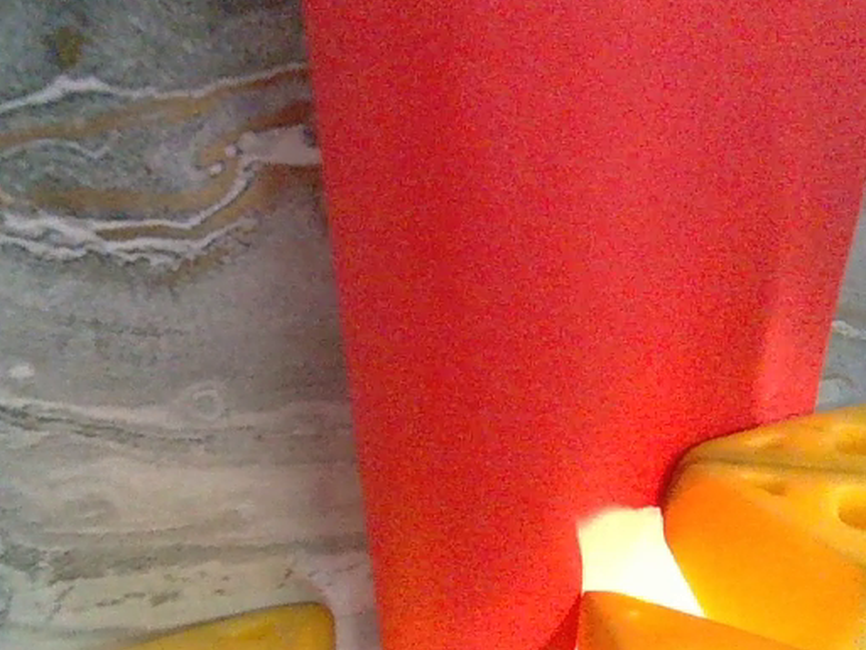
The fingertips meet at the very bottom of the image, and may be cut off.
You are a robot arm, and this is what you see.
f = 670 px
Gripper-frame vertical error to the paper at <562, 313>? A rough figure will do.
It's 4cm up.
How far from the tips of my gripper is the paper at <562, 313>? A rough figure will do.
My estimate: 5cm.
